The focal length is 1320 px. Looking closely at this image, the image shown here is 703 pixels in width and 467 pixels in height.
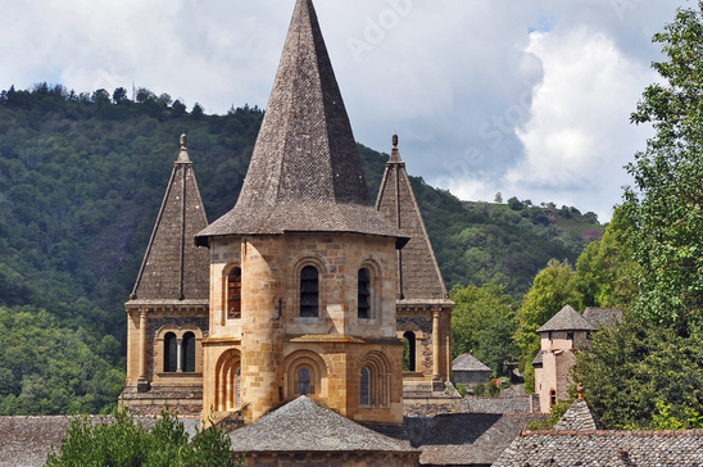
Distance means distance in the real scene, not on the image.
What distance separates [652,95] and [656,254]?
2.96m

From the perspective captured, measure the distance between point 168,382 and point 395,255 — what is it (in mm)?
15122

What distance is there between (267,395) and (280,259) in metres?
3.93

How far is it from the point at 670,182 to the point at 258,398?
63.6 ft

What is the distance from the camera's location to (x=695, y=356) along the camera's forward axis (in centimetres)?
4761

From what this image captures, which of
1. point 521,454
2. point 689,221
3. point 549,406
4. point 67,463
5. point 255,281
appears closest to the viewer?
point 689,221

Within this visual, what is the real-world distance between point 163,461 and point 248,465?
391 inches

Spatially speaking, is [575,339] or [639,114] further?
[575,339]

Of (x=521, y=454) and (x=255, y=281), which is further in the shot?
(x=255, y=281)

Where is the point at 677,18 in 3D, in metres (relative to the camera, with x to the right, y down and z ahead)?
(5.51, -3.62, 22.16)

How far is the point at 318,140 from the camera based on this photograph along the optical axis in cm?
3976

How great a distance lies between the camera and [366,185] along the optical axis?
41015 mm

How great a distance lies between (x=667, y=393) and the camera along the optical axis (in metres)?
47.5

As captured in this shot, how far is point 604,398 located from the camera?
162 ft

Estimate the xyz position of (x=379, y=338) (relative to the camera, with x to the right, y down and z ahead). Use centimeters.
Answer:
(82, 310, 3924)

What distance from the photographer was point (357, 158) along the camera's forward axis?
1610 inches

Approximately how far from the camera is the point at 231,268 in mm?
39229

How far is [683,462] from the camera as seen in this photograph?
2824 centimetres

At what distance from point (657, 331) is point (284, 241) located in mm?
17234

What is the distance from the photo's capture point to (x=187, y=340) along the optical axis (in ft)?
171

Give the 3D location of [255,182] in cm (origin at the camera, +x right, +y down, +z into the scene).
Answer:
(-291, -154, 3999)

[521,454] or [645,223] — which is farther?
[521,454]

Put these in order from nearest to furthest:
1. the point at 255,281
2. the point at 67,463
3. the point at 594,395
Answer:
the point at 67,463 → the point at 255,281 → the point at 594,395
